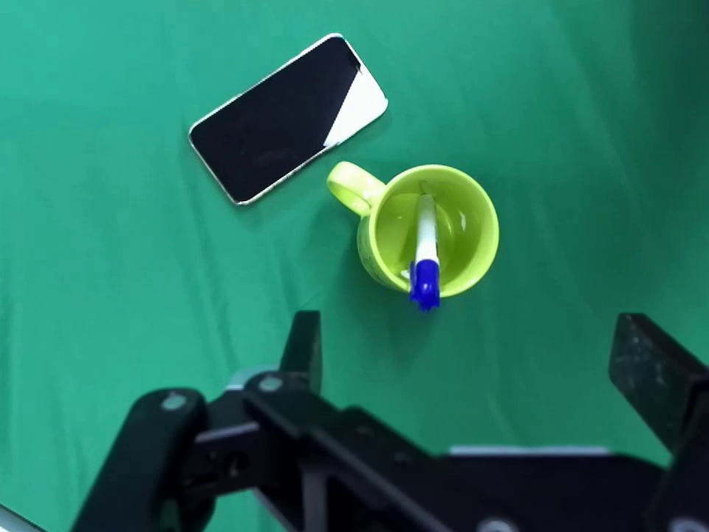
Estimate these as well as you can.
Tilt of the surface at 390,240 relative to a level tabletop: 1°
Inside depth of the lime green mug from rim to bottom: 92 millimetres
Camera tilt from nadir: 6°
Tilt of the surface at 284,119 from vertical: 90°
